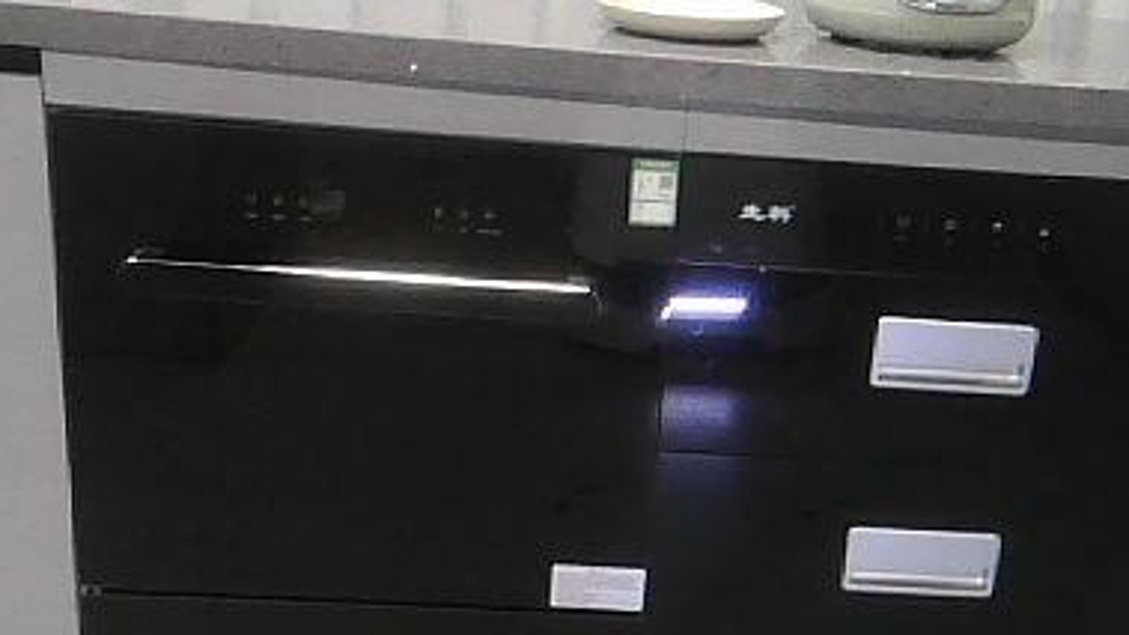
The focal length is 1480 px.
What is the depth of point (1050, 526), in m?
1.577
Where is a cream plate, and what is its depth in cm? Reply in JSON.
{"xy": [653, 13], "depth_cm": 144.1}
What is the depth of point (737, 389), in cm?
150.1
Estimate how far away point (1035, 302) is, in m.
1.482
